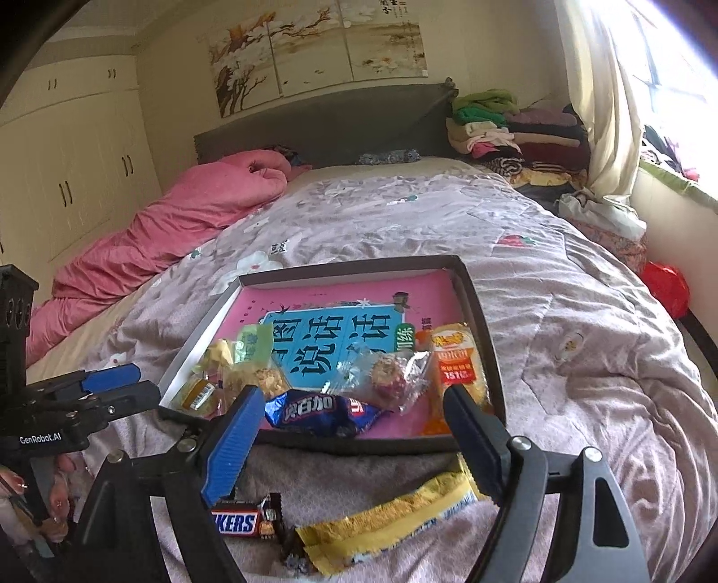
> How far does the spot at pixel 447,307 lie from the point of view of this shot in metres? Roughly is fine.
In this image, the depth of the spot at pixel 447,307 is roughly 0.28 metres.
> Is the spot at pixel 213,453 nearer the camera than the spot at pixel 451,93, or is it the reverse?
Looking at the spot at pixel 213,453 and the spot at pixel 451,93, the camera sits closer to the spot at pixel 213,453.
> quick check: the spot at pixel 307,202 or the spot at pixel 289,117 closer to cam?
Of the spot at pixel 307,202 and the spot at pixel 289,117, the camera is closer to the spot at pixel 307,202.
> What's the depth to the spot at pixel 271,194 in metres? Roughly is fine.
The camera is separated from the spot at pixel 271,194 by 0.92 metres.
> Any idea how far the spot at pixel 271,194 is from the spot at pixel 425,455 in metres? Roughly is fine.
The distance separating the spot at pixel 271,194 and the spot at pixel 425,455 is roughly 1.00 metres.
